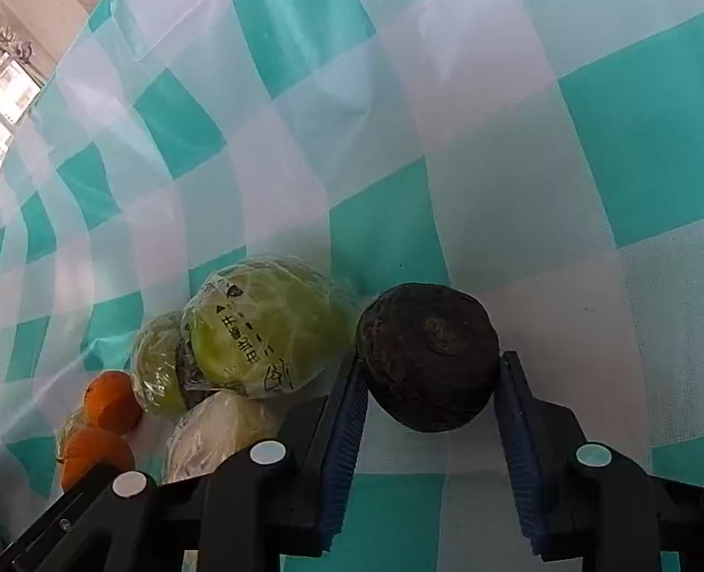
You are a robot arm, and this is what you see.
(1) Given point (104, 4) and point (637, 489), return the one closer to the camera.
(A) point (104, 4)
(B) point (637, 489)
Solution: (B)
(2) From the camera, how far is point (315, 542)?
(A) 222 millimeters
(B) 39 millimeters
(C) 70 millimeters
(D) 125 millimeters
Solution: (C)
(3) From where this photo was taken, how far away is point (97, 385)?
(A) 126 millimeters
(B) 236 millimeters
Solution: (B)
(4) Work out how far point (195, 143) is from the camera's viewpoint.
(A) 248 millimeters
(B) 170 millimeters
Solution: (A)
